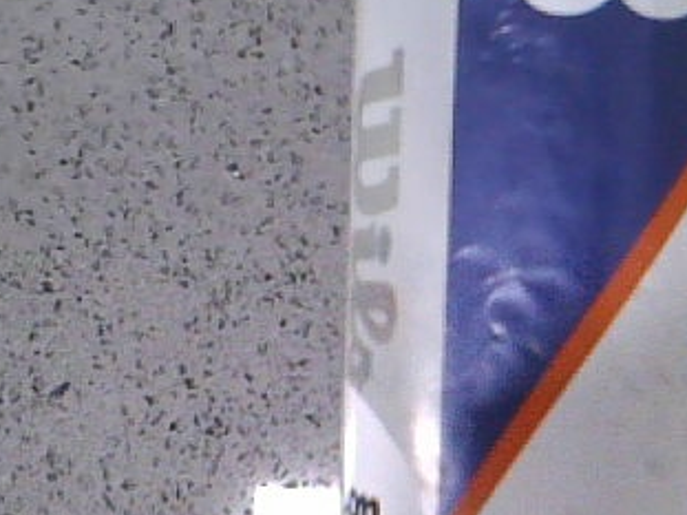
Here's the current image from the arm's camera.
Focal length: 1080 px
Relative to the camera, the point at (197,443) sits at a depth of 25 cm.
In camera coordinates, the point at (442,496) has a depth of 16 cm.
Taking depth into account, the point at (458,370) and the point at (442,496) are 2 cm apart.
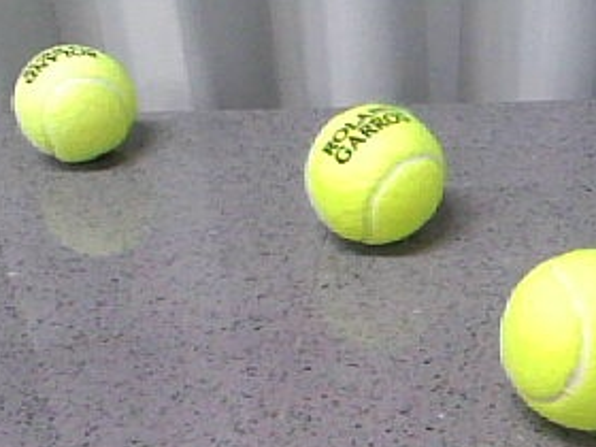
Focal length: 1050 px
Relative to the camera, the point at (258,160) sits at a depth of 62 cm.
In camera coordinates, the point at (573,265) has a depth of 37 cm.
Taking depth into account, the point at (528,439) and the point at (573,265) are 7 cm apart.
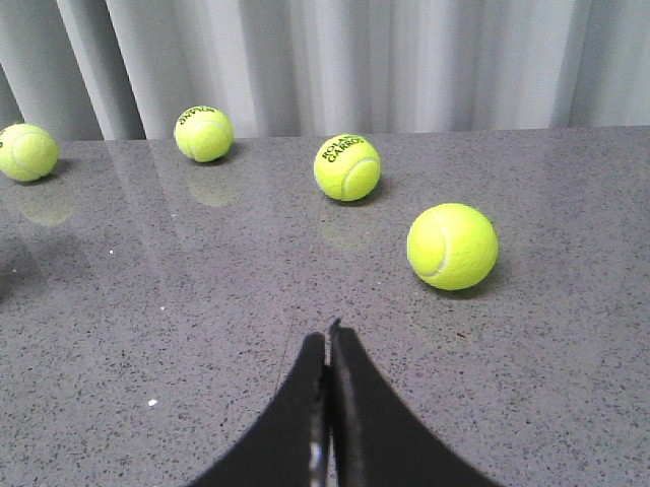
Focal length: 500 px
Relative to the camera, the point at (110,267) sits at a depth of 45 cm.
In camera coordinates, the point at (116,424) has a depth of 32 cm.
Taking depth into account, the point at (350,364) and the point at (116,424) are 27 cm apart.
